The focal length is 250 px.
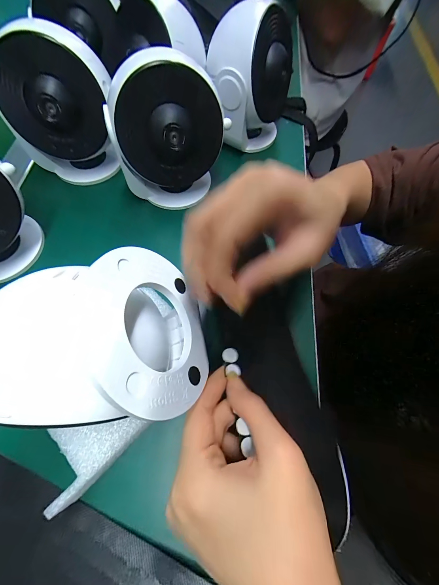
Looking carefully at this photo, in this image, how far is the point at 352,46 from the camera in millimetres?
567

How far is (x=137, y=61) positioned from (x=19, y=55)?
0.330ft

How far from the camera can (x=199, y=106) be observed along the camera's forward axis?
0.217 m

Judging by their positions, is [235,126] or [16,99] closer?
[16,99]

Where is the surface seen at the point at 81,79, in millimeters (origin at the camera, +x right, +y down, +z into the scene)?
(-126, -194, 224)

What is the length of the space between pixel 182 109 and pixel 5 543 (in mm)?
356

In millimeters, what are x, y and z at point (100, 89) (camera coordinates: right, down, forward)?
(-113, -192, 232)

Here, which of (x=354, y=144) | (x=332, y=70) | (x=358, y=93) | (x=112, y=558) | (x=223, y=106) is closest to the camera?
(x=112, y=558)

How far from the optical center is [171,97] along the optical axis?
0.674ft

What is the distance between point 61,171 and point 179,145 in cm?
17.1

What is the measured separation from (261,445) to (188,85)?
0.866 feet

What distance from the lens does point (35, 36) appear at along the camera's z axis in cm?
20.2

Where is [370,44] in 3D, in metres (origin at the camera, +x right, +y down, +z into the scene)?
(0.357, -0.587, 0.581)

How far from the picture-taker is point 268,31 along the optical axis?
9.84 inches

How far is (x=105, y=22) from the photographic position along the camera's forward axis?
282 millimetres

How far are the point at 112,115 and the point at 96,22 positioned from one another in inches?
7.10

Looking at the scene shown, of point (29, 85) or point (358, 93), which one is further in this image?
point (358, 93)

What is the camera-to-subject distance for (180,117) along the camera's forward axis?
214mm

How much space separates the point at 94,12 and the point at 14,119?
16.1cm

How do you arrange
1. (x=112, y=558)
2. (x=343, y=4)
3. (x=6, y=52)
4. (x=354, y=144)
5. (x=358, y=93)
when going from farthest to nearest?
1. (x=354, y=144)
2. (x=358, y=93)
3. (x=343, y=4)
4. (x=6, y=52)
5. (x=112, y=558)

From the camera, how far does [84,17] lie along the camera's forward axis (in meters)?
0.276

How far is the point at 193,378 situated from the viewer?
13.4 cm

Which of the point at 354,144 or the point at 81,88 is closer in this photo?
the point at 81,88
